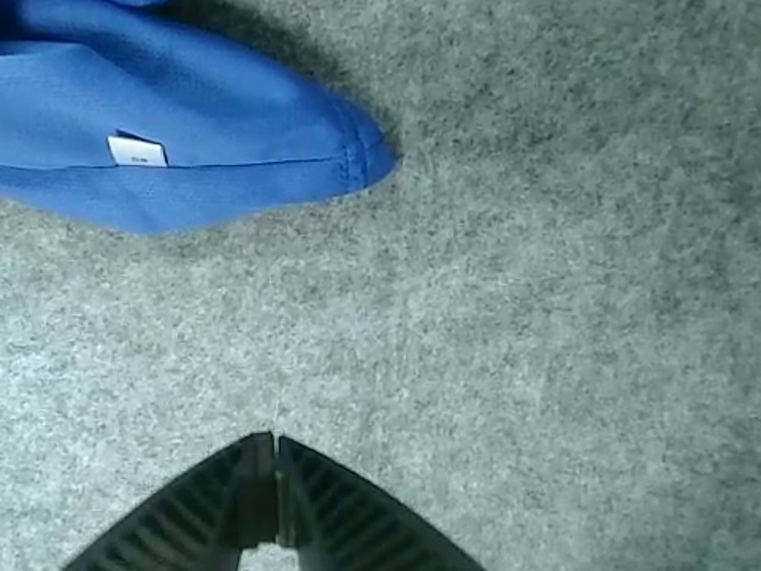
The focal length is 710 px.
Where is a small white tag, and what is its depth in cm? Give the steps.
Position in the image: (137, 153)
Opposite edges: (109, 150), (163, 153)
Apparent size = √((163 − 109)² + (153 − 150)²) = 54 px
Real size ≈ 1.4 cm
Distance = focal length × real size ÷ apparent size = 710 × 1.4 ÷ 54 = 18.4 cm
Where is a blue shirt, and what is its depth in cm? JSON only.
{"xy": [130, 91], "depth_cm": 17.8}
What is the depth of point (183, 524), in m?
0.11
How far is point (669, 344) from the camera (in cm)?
22.3
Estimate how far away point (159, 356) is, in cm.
24.2
